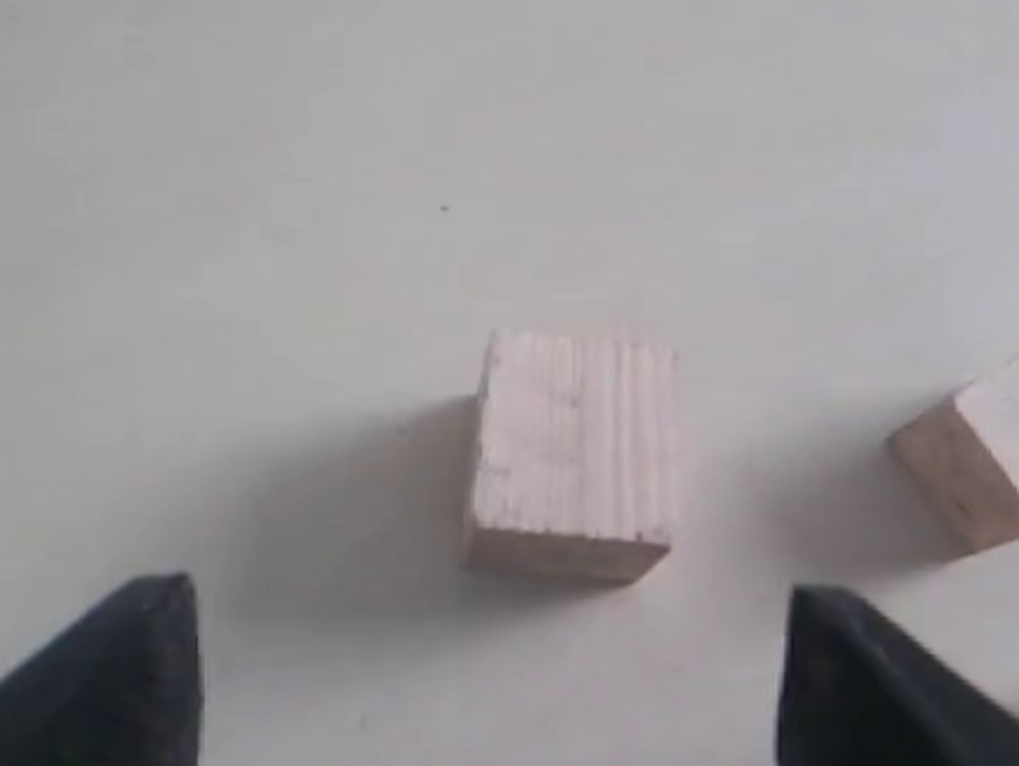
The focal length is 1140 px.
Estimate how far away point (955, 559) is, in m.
0.323
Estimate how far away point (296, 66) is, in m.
0.364
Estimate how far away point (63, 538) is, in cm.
30.4
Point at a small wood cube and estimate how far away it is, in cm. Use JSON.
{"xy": [575, 436], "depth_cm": 27.6}
